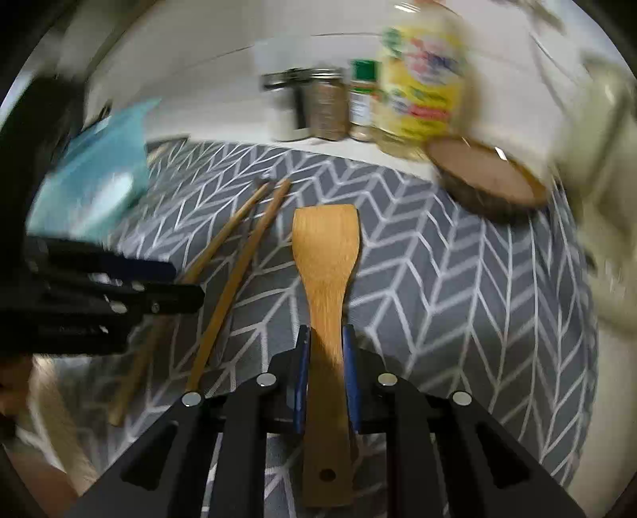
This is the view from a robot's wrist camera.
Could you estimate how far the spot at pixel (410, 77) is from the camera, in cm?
17.6 centimetres
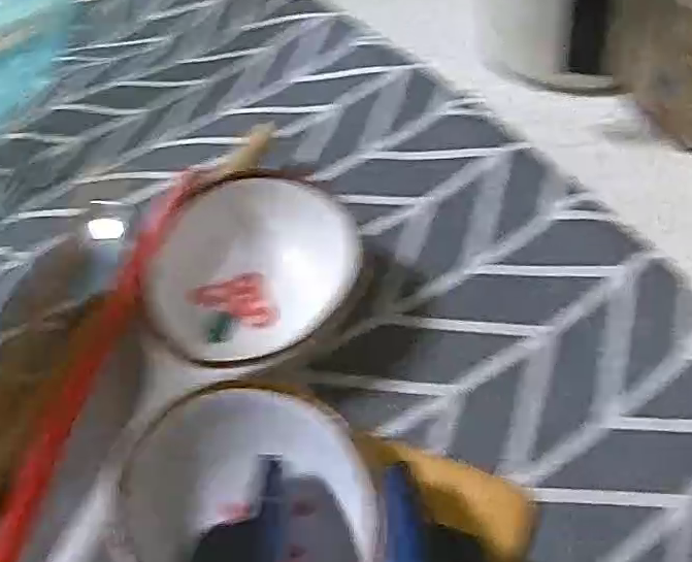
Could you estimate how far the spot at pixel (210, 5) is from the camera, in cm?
28.2 centimetres
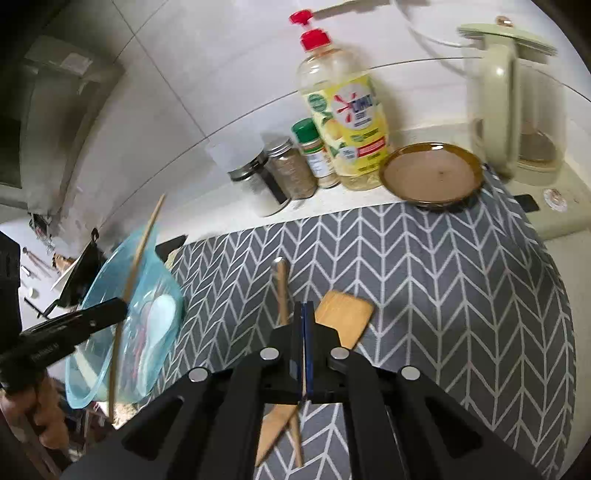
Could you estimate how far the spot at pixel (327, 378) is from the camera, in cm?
7.1 centimetres
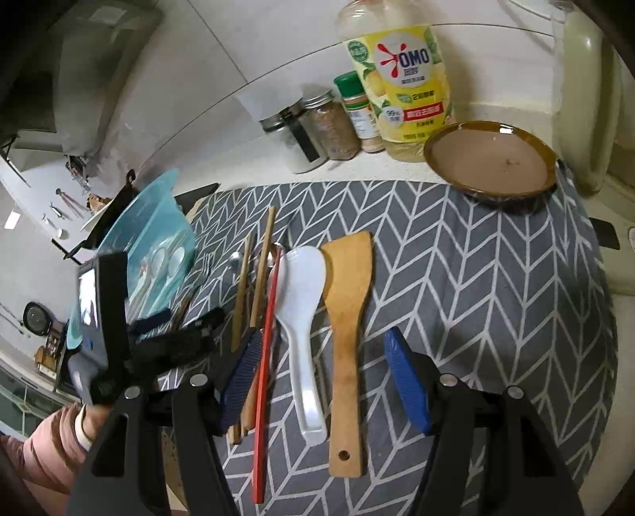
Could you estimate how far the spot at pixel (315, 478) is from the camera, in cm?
12.3 centimetres
